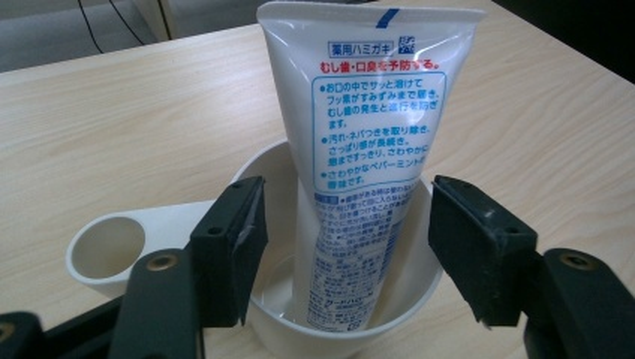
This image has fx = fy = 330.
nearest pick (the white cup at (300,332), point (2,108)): The white cup at (300,332).
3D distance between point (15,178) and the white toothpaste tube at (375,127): 25.0 centimeters.
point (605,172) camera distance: 26.9 centimeters.
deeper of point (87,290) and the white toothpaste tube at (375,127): Point (87,290).
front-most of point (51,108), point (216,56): Point (51,108).
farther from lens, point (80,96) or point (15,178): Point (80,96).
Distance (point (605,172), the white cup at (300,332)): 31.0 centimeters.
